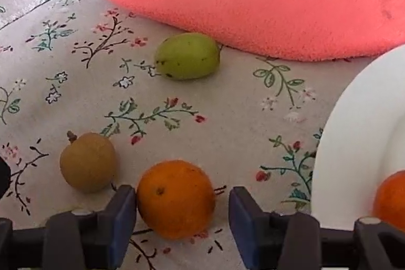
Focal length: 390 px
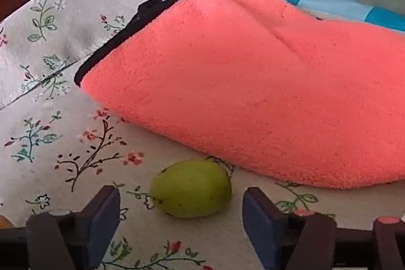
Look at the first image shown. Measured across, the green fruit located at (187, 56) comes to 1.4 in.
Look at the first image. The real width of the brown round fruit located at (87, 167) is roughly 1.2 in.
